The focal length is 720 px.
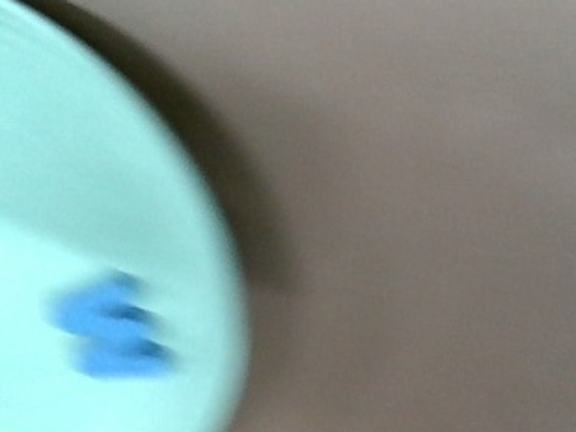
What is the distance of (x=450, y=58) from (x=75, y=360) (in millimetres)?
171

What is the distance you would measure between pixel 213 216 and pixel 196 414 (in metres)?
0.070

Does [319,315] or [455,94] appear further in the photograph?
[319,315]

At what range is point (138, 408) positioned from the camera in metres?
0.275

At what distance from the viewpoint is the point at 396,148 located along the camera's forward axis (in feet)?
0.744

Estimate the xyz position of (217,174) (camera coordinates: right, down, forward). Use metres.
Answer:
(-0.022, -0.013, 0.241)

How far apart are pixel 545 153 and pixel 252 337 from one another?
0.397ft

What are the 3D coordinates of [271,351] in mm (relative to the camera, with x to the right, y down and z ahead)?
(-6, 49, 264)

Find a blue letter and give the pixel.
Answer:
(114,328)

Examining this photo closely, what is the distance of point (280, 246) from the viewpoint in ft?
0.811

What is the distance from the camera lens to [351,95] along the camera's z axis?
223 millimetres

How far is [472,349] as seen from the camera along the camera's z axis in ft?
0.816

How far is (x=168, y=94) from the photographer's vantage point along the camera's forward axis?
0.234m

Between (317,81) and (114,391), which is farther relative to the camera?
(114,391)

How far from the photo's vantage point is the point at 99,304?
0.258m

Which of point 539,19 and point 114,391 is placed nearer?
point 539,19

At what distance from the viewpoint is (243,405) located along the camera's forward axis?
27.6cm

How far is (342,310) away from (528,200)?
0.075 m
